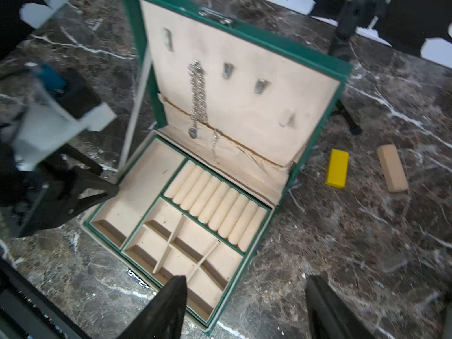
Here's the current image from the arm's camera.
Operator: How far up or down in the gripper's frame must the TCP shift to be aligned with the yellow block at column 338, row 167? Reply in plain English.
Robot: The TCP, moving up or down in the end effector's frame to center on the yellow block at column 338, row 167, needs to go 5 cm down.
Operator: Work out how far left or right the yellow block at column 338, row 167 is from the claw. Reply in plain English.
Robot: Compared with the fingertips, the yellow block at column 338, row 167 sits off to the side by 16 cm right.
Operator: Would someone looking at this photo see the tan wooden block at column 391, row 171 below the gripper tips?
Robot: No.
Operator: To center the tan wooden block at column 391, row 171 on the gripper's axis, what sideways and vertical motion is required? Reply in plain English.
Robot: To line the gripper up with the tan wooden block at column 391, row 171 in its own frame, it should move 25 cm right and 5 cm down.
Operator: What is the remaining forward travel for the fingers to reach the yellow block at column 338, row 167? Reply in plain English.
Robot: The fingertips would draw even with the yellow block at column 338, row 167 after a forward move of 23 cm.
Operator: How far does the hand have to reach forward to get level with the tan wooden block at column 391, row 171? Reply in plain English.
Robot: The forward distance from the fingertips along the gripper's axis to the tan wooden block at column 391, row 171 is 23 cm.
